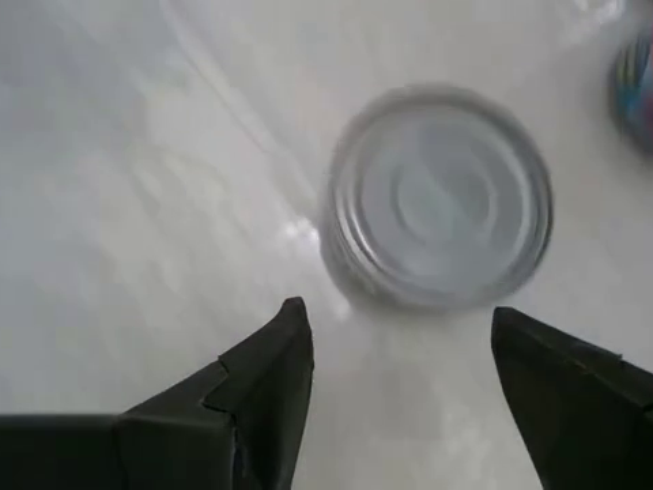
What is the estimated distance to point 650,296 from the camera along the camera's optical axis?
0.622 feet

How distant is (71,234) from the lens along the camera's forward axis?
183mm

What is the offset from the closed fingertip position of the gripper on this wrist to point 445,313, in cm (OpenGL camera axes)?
(3.0, -1.0, -7.6)

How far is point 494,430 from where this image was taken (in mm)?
173

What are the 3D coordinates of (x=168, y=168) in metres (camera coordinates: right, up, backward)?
(-0.066, 0.032, -0.192)

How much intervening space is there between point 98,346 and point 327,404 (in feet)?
0.293

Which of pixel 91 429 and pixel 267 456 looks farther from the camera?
pixel 267 456

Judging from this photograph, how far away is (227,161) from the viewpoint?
0.194 m

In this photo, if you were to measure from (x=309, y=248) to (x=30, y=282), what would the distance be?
107 millimetres

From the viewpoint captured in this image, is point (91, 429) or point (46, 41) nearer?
point (91, 429)

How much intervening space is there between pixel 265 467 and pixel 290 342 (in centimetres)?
2.2

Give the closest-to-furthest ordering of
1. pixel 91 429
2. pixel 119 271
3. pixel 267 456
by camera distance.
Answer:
pixel 91 429
pixel 267 456
pixel 119 271

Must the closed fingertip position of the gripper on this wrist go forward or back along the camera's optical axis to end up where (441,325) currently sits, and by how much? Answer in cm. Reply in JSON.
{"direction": "forward", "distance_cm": 7.4}

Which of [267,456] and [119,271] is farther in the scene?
[119,271]

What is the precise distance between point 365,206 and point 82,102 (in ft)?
0.419

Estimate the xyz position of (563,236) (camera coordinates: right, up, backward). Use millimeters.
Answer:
(109, 4, -194)

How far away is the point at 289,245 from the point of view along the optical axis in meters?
0.187

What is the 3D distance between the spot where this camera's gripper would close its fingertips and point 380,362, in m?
0.075

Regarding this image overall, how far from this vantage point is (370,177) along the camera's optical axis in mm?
196

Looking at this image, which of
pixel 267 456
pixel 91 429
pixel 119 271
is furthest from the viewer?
pixel 119 271

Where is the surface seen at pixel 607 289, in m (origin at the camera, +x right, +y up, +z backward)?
(0.127, -0.020, -0.189)

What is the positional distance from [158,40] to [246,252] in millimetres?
106

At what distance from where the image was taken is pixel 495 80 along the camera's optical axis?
211 millimetres

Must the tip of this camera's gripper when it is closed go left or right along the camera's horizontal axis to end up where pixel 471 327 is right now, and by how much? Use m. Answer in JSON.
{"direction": "right", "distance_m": 0.041}

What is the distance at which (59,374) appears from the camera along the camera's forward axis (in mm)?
171

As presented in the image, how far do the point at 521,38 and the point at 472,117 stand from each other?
5.5 centimetres

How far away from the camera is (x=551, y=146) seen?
0.670 ft
